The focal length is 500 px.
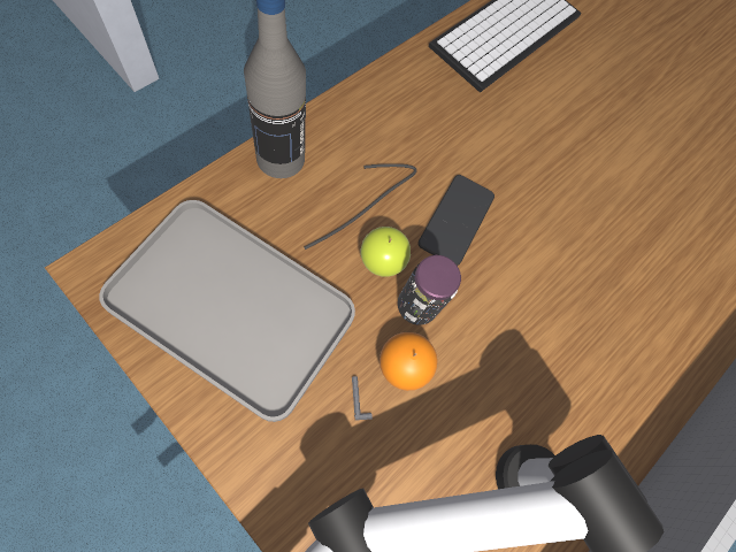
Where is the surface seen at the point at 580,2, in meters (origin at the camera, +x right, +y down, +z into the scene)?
(0.425, -0.547, 1.005)

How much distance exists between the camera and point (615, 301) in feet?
2.550

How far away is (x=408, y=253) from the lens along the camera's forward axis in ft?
2.317

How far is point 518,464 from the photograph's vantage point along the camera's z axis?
2.094 ft

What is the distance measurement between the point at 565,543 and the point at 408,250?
0.432 meters

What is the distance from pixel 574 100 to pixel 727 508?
0.684m

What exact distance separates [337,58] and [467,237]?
1396 millimetres

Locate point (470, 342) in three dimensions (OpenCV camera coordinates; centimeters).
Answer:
(14.9, 9.5, 72.5)

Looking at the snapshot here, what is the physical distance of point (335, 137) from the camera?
32.27 inches

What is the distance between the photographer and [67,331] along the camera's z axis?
1434mm

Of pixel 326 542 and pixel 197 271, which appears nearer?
pixel 326 542

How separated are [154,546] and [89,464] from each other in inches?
10.90

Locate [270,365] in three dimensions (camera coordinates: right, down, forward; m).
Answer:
(-0.131, 0.120, 0.675)

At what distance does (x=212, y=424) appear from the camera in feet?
2.106

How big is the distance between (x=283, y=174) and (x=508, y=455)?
0.512 m

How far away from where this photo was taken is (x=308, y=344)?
0.691 metres

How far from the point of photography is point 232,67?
72.17 inches

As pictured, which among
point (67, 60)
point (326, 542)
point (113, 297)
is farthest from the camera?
point (67, 60)

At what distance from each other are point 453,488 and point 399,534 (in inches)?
8.10

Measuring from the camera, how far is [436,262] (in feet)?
2.042

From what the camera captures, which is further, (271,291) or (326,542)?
(271,291)

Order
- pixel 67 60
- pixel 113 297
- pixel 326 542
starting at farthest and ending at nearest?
1. pixel 67 60
2. pixel 113 297
3. pixel 326 542

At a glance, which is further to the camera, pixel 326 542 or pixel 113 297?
pixel 113 297
